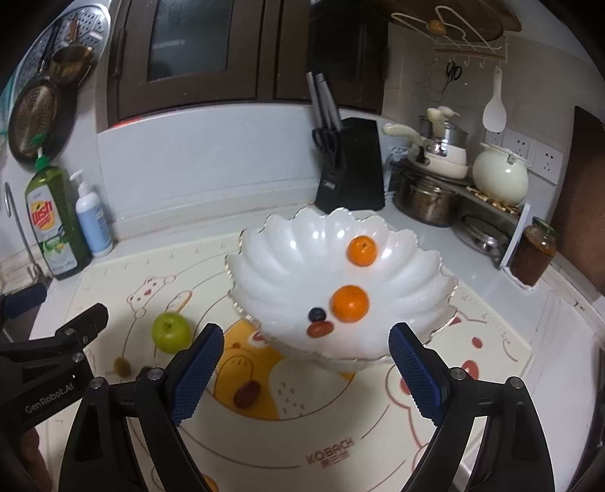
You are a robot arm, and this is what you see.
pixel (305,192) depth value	57.7 centimetres
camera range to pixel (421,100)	53.9 centimetres
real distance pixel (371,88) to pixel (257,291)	67.9 centimetres
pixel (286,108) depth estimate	44.5 centimetres
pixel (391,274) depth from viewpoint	34.6 centimetres
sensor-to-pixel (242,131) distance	43.5 centimetres
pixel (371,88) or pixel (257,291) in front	pixel (257,291)
